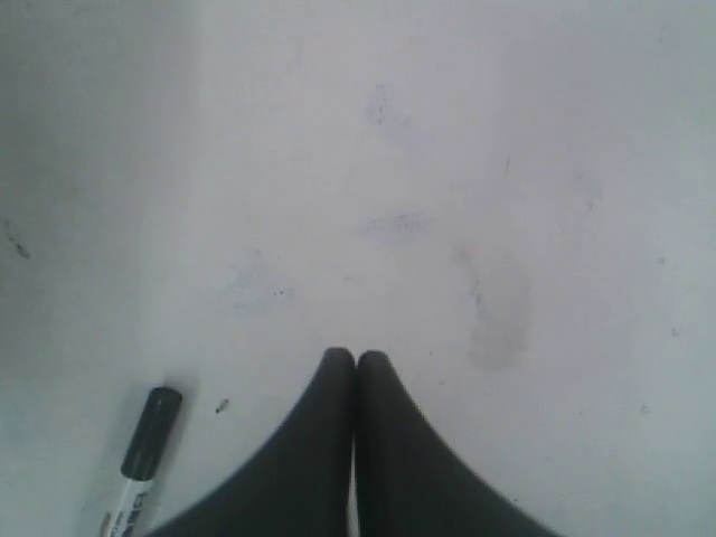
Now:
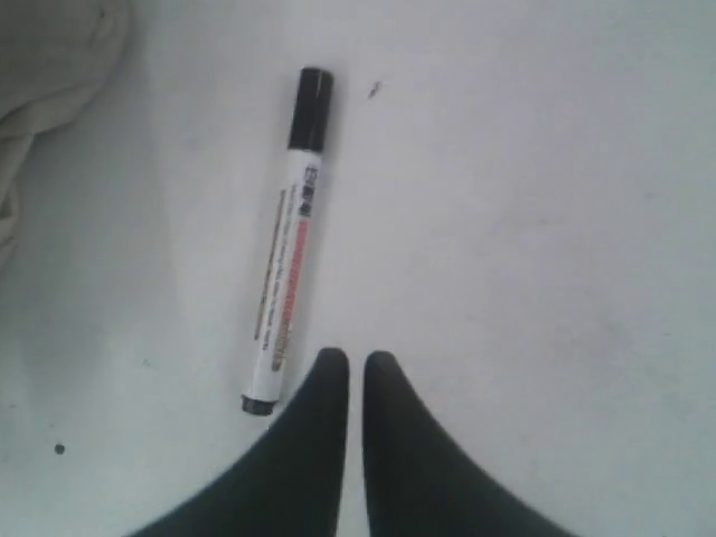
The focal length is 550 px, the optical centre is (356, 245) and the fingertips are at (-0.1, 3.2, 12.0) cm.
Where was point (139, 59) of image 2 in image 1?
out of view
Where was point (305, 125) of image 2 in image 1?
[143, 454]
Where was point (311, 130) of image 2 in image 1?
[148, 460]
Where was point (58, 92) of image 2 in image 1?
out of view
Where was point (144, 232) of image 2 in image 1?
out of view
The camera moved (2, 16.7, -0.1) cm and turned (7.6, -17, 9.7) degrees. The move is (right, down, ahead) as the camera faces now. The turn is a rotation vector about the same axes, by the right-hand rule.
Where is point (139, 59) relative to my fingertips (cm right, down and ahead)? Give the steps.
In image 1: out of view, so can't triangulate
Depth: about 24.7 cm
Right of the camera: about -9.7 cm
Down from the camera: about -8.2 cm
From the fingertips = (right, down, depth) - fingertips = (-9.7, -8.2, 24.7) - (-0.1, 3.2, 12.0) = (-9.6, -11.4, 12.7) cm
Between the fingers? no
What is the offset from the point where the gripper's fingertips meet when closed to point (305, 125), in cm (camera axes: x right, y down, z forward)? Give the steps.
In image 1: (143, 454)
Lens distortion: small
Without the rotation = (143, 454) rotated by (-7.6, 17, -9.7) degrees = (351, 547)
Shift in y = 547 - 125 = 422 px
Pixels from centre = 547 - 245 = 302 px
Depth = (focal length * move down - pixels from centre * move ahead) / shift = (550 * 16.7 - 302 * (-0.1)) / 422 = (9185 - (-30.2)) / 422 = 9215.2 / 422 = 21.8 cm
Right of the camera = (x - centre x) * depth / focal length = (305 - 356) * 21.8 / 550 = -2.0 cm
Down from the camera = (y - centre y) * depth / focal length = (125 - 245) * 21.8 / 550 = -4.8 cm
From the fingertips = (right, down, depth) - fingertips = (-2.0, -4.8, 21.8) - (-0.1, 3.2, 12.0) = (-1.9, -8.0, 9.8) cm
Between the fingers? no
